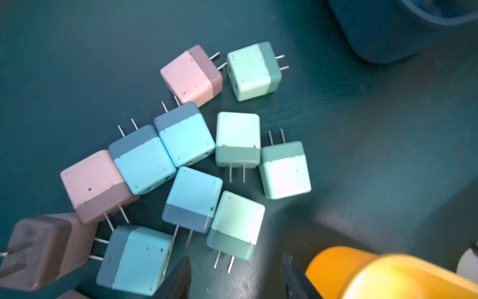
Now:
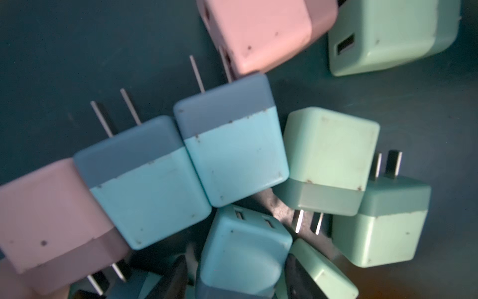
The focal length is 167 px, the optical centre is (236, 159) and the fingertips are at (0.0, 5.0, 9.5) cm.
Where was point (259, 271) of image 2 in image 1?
[201, 197]
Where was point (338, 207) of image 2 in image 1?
[245, 158]
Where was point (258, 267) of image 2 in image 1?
[200, 195]
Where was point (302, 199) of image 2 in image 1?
[222, 156]
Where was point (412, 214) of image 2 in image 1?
[294, 157]
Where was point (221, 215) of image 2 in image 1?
[179, 168]
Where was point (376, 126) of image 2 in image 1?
[255, 115]
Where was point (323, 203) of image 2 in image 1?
[236, 157]
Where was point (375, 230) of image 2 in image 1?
[273, 170]
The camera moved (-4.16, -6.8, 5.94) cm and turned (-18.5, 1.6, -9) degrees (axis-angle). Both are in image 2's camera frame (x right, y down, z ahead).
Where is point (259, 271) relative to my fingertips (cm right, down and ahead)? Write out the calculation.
In image 1: (201, 197)
Lens distortion: small
Corrected for the turn = (201, 197) rotated by (18.5, -1.6, 9) degrees = (195, 136)
Disparity in y = 136 - 271 = -135 px
Pixels from centre = 136 - 159 = -23 px
Depth = (focal length * move down - pixels from centre * move ahead) / disparity = (167 * (-6.8) - (-23) * 5.94) / (-135) = (-1135.6 - (-136.62)) / (-135) = -998.98 / (-135) = 7.4 cm
Right of the camera ≈ 1.0 cm
Down from the camera ≈ 4.6 cm
From the fingertips = (right, down, depth) - fingertips = (1.0, 4.6, 7.4) - (0.0, 5.0, 9.5) = (1.0, -0.4, -2.1) cm
Between the fingers? maybe
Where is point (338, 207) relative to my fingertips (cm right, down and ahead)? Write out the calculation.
In image 1: (245, 158)
Lens distortion: small
Corrected for the turn = (245, 158) rotated by (18.5, -1.6, 9) degrees = (245, 103)
Disparity in y = 103 - 207 = -104 px
Pixels from centre = 103 - 159 = -56 px
Depth = (focal length * move down - pixels from centre * move ahead) / disparity = (167 * (-6.8) - (-56) * 5.94) / (-104) = (-1135.6 - (-332.64)) / (-104) = -802.96 / (-104) = 7.7 cm
Right of the camera = (x - centre x) * depth / focal length = (338 - 236) * 7.7 / 167 = 4.7 cm
Down from the camera = (y - centre y) * depth / focal length = (207 - 159) * 7.7 / 167 = 2.2 cm
From the fingertips = (right, down, depth) - fingertips = (4.7, 2.2, 7.7) - (0.0, 5.0, 9.5) = (4.7, -2.8, -1.8) cm
Between the fingers? no
